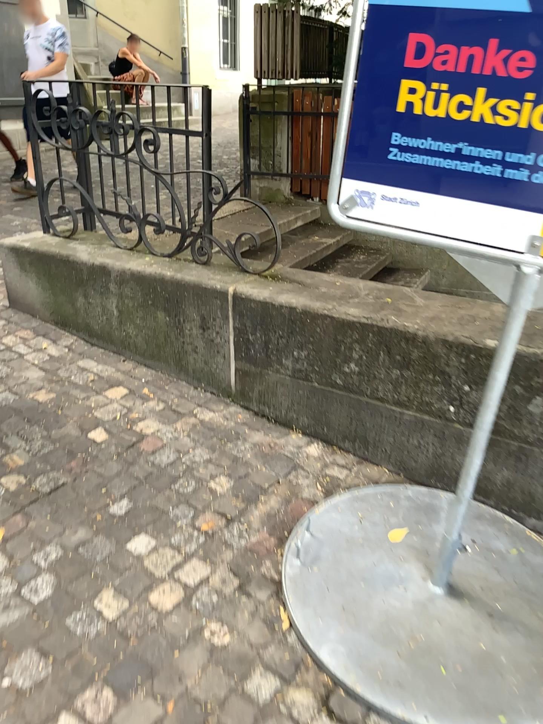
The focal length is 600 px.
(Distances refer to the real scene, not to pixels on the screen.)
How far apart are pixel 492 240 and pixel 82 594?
1.46 m

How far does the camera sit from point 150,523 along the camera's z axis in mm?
2018

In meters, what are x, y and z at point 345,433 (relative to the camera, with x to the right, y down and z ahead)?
(0.30, 0.32, 2.45)

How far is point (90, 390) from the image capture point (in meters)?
2.75

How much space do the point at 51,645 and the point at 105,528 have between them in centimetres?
44

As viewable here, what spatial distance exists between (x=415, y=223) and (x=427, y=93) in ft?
0.97

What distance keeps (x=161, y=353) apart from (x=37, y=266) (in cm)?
96

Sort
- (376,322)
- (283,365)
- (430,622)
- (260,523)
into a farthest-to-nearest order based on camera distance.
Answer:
(283,365) → (376,322) → (260,523) → (430,622)

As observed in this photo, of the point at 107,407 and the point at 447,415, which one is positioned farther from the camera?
the point at 107,407

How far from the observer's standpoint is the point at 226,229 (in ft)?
14.7

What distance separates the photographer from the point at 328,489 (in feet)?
7.39

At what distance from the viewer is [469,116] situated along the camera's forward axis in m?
1.35

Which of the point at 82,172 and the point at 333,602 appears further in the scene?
the point at 82,172

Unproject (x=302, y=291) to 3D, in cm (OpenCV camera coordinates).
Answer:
(13, -26, 250)

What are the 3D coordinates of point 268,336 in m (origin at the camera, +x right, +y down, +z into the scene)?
(-0.01, -0.07, 2.52)

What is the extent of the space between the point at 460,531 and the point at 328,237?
319cm

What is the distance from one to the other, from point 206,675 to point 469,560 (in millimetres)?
904

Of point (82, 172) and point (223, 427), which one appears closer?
point (223, 427)

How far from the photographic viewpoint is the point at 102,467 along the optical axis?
227cm

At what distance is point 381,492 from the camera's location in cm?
220

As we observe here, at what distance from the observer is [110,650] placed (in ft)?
5.17

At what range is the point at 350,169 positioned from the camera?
154 cm

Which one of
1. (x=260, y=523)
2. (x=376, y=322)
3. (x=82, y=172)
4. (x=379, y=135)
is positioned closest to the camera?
(x=379, y=135)
